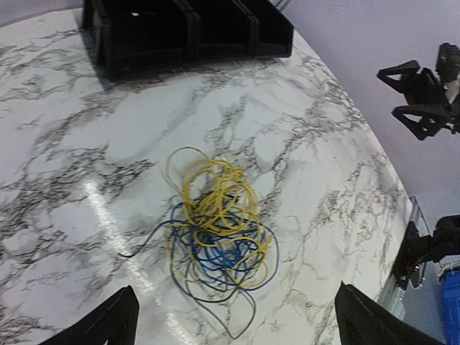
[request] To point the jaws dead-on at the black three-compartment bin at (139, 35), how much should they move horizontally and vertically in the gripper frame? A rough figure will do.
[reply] 15 centimetres to the left; 16 centimetres up
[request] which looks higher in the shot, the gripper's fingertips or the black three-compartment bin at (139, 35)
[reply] the black three-compartment bin at (139, 35)
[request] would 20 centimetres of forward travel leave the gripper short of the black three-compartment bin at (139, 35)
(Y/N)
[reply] Y
